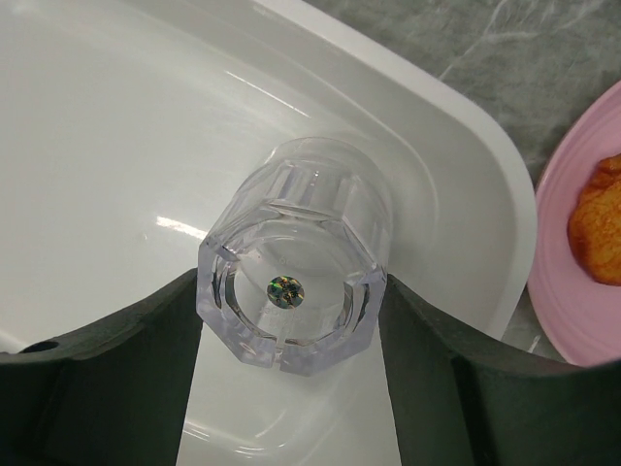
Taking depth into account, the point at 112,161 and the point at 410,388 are 21.3 centimeters apart.
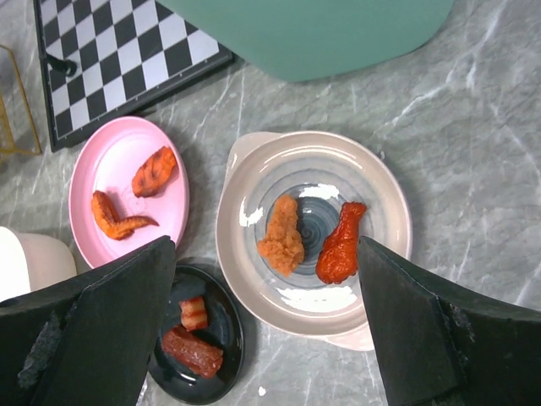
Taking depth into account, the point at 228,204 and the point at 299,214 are 7.5 centimeters apart.
